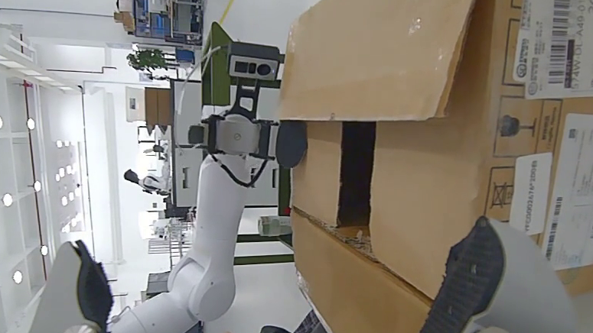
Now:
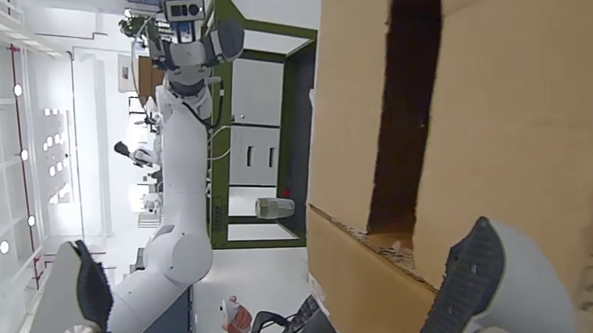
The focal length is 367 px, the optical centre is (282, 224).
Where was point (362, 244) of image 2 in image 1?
[332, 236]
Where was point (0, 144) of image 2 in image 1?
[14, 176]
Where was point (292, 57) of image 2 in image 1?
hidden
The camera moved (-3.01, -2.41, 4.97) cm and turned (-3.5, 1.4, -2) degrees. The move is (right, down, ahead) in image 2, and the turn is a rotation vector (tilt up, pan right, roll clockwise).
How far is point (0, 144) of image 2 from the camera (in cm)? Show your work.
In image 1: (14, 176)
Lens distortion: too large to triangulate
Depth by eye ≈ 618.5 cm
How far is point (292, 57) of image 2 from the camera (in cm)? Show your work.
In image 1: hidden, so can't triangulate
Depth by eye ≈ 130.1 cm
